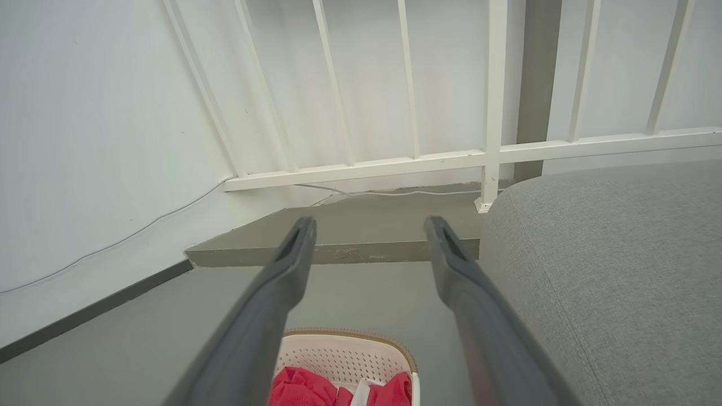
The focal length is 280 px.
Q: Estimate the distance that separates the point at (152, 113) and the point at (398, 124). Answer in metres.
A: Estimated: 0.775 m.
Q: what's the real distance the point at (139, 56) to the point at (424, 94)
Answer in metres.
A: It comes to 0.847 m.
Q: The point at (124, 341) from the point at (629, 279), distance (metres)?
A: About 1.072 m apart.
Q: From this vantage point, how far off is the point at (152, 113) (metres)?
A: It's 0.774 m away.
